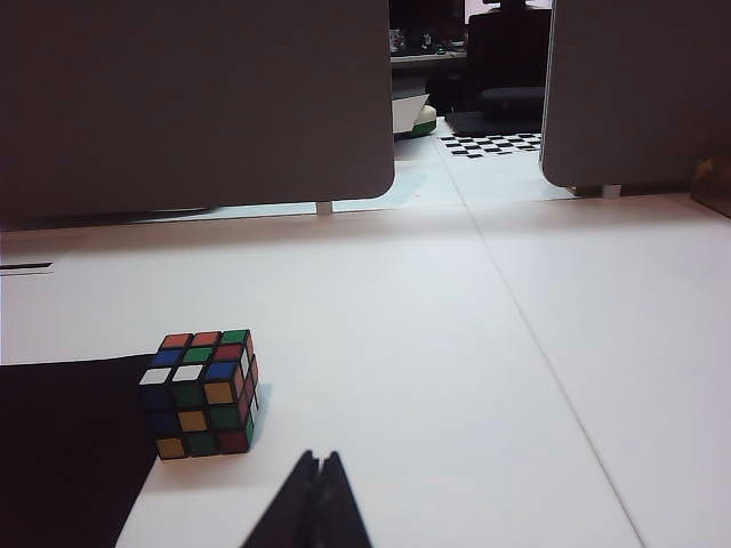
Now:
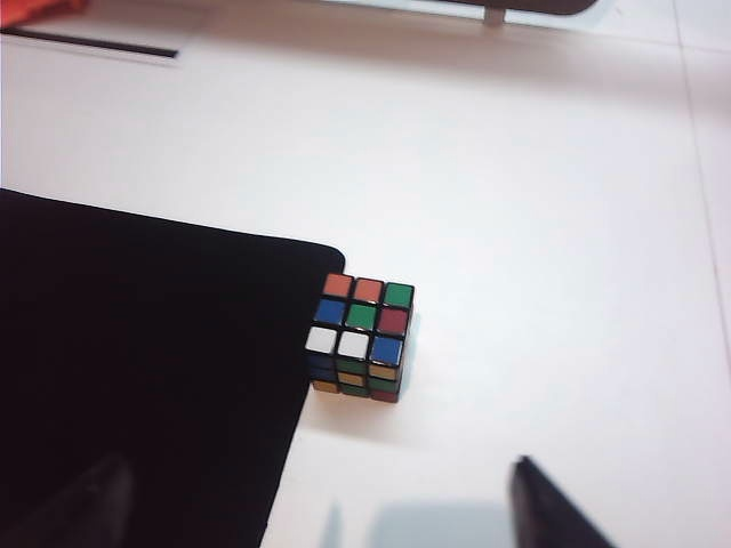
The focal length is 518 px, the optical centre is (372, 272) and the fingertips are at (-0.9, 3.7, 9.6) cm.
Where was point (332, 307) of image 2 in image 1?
[169, 354]
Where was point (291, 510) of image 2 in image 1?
out of view
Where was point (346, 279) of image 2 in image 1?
[184, 335]
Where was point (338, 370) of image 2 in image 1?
[177, 409]
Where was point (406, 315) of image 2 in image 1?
[241, 347]
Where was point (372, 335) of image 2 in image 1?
[207, 363]
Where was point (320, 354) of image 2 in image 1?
[155, 387]
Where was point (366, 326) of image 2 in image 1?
[201, 359]
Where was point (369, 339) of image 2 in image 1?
[204, 366]
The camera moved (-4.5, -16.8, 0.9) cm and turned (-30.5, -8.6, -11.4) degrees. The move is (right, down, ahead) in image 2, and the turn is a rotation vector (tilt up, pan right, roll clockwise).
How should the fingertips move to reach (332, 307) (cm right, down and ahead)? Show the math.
In image 1: (169, 354)
Lens distortion: small
With the camera's turn undone = (169, 354) rotated by (30.5, 8.6, 11.4) degrees = (259, 35)
Shift in y = 35 - 307 = -272 px
Pixels from centre = 35 - 272 = -237 px
Depth = (focal length * move down - pixels from centre * move ahead) / shift = (518 * (-16.8) - (-237) * 0.9) / (-272) = (-8702.4 - (-213.3)) / (-272) = -8489.1 / (-272) = 31.2 cm
Right of the camera = (x - centre x) * depth / focal length = (332 - 372) * 31.2 / 518 = -2.4 cm
Down from the camera = (y - centre y) * depth / focal length = (307 - 272) * 31.2 / 518 = 2.1 cm
From the fingertips = (right, down, depth) - fingertips = (-2.4, 2.1, 31.2) - (-0.9, 3.7, 9.6) = (-1.5, -1.6, 21.6) cm
Between the fingers? no
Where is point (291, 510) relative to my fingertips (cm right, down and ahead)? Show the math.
In image 1: out of view, so can't triangulate
Depth ~ 30.2 cm
Right of the camera = (x - centre x) * depth / focal length = (291 - 372) * 30.2 / 518 = -4.7 cm
Down from the camera = (y - centre y) * depth / focal length = (510 - 272) * 30.2 / 518 = 13.9 cm
From the fingertips = (right, down, depth) - fingertips = (-4.7, 13.9, 30.2) - (-0.9, 3.7, 9.6) = (-3.8, 10.2, 20.6) cm
Between the fingers? no
